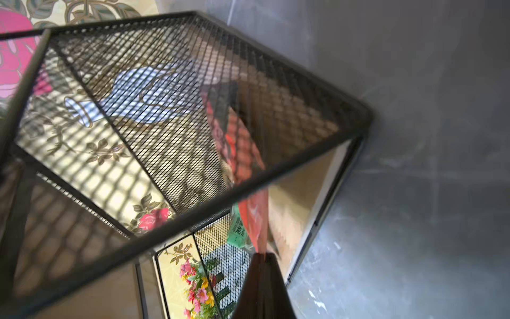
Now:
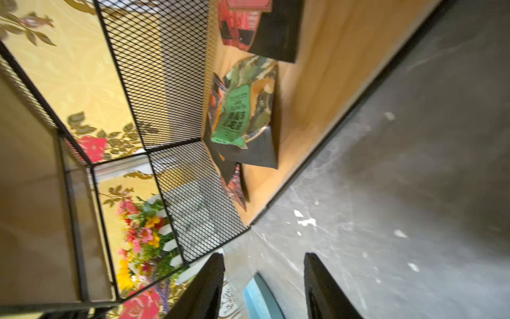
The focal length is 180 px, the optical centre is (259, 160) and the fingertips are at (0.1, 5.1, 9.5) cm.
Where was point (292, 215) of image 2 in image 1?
[308, 294]
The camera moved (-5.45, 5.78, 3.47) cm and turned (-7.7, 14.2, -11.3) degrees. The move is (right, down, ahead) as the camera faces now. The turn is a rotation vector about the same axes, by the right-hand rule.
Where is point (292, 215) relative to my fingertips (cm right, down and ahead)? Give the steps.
Match in image 1: (308, 294)
Lens distortion: small
With the camera's turn undone = (308, 294) rotated by (7.7, -14.2, 11.3) degrees = (238, 260)
Disparity in x = 238 - 292 = -54 px
Pixels from centre = 238 - 259 = -21 px
Depth = (focal length · move right - pixels from centre · move ahead) / disparity = (180 · (-5.45) - (-21) · 3.47) / (-54) = (-981 - (-72.87)) / (-54) = -908.13 / (-54) = 16.8 cm
Right of the camera ≈ 3.1 cm
Down from the camera ≈ 4.9 cm
Offset = (right, down, depth) - fingertips = (3.1, 4.9, 16.8) - (0.1, 5.1, 9.5) = (3.0, -0.2, 7.3) cm
Between the fingers? no
